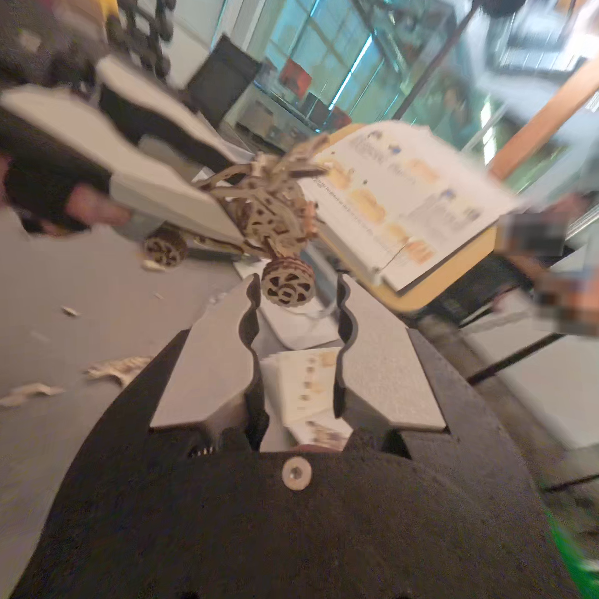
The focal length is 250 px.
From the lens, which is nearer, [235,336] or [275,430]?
[235,336]

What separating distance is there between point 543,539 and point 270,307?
411 mm

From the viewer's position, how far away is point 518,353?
1563 millimetres

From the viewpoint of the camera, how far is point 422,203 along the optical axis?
40.6cm

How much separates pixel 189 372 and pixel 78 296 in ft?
0.917

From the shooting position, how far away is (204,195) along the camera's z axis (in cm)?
13.0

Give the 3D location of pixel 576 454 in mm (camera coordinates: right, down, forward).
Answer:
(3732, 2094, 3391)

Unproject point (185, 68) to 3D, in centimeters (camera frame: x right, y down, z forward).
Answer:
(-182.6, -368.8, 401.2)

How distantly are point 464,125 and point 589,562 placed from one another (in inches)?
188.47

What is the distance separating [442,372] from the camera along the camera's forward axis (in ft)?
0.249

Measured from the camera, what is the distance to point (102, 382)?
22.6 centimetres

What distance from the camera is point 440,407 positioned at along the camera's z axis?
0.216 feet

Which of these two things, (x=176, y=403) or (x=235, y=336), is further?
(x=235, y=336)

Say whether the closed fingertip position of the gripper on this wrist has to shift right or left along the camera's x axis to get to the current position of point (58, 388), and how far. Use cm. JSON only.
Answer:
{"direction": "left", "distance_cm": 19.8}

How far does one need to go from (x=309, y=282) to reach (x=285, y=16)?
5919 millimetres

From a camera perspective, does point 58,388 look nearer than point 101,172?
No

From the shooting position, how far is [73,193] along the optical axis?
115 mm

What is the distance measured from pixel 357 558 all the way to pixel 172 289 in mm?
362

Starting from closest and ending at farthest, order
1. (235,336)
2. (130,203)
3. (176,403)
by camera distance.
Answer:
(176,403), (235,336), (130,203)

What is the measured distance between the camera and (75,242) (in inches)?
12.14

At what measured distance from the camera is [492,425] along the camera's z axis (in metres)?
0.062

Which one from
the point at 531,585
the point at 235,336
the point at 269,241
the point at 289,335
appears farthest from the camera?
the point at 289,335

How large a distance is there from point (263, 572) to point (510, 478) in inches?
2.03

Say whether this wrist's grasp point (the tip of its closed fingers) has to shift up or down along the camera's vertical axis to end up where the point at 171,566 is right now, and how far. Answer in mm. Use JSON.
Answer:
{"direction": "down", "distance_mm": 56}

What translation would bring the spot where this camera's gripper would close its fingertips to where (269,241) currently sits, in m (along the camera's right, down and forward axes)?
(-0.018, -0.019, -0.006)

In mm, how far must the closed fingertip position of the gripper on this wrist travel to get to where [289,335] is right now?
282

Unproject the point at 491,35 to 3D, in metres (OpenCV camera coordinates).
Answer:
(1.894, -2.604, 2.475)
